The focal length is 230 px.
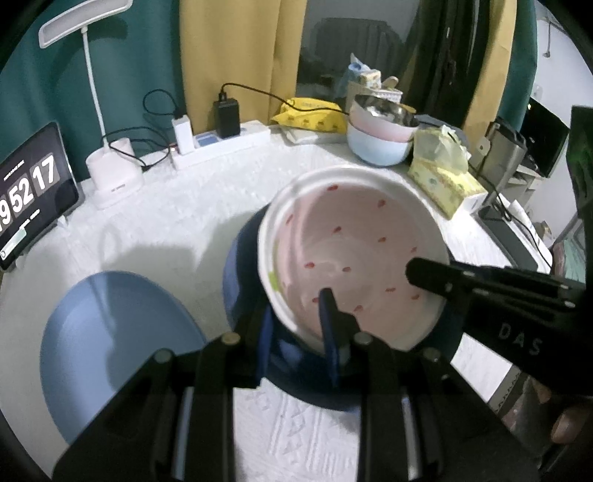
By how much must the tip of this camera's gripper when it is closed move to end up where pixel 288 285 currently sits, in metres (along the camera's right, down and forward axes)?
(-0.003, -0.005, 0.017)

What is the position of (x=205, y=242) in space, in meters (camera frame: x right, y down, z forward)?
(-0.102, 0.004, 0.249)

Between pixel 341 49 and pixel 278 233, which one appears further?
pixel 341 49

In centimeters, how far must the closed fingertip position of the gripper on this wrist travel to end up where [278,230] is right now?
4.1

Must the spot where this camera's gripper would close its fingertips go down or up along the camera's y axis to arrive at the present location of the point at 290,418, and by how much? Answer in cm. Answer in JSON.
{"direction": "down", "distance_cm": 10.7}

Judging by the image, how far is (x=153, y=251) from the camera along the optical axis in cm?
23.4

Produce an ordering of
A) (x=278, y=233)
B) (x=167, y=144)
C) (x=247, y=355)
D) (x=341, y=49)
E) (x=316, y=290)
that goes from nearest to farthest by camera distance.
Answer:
(x=247, y=355) → (x=278, y=233) → (x=316, y=290) → (x=167, y=144) → (x=341, y=49)

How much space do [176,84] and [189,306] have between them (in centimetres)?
40.2

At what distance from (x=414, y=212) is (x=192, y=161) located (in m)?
0.348

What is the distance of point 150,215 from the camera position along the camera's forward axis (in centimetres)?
27.0

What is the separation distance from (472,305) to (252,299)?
11.0cm

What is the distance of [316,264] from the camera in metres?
0.168

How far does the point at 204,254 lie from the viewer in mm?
238

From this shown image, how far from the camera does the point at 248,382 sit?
6.7 cm

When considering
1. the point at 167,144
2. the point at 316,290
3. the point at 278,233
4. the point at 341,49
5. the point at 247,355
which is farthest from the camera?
the point at 341,49

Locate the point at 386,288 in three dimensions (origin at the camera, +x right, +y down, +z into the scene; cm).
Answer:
(6.9, 3.7, 16.0)

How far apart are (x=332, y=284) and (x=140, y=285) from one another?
164 millimetres

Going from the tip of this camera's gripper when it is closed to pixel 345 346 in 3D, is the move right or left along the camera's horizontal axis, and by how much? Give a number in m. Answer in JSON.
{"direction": "right", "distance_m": 0.019}

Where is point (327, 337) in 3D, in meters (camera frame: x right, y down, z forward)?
(0.014, 0.041, 0.088)

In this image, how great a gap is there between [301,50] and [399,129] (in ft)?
1.645

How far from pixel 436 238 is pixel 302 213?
0.095 m

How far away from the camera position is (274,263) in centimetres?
12.3

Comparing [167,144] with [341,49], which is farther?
[341,49]

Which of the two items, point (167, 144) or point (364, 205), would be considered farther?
point (167, 144)

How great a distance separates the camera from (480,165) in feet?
0.960

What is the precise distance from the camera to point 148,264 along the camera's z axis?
221mm

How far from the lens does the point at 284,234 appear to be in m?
0.144
